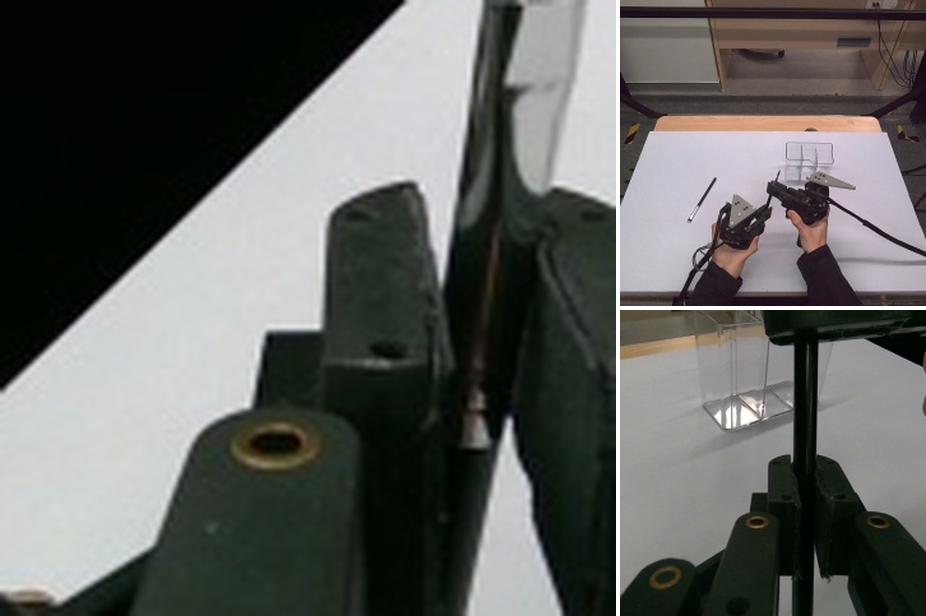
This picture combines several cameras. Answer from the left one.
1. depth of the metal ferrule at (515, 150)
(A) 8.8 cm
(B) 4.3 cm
(A)
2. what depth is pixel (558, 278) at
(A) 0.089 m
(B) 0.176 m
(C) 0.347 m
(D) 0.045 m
(A)
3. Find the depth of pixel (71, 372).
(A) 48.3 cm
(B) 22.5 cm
(A)
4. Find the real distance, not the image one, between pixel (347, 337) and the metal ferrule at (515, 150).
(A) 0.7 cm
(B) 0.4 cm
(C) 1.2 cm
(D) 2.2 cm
(D)
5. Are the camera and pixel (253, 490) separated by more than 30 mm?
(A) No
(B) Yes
(B)
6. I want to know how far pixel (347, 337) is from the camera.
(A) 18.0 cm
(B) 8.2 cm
(B)
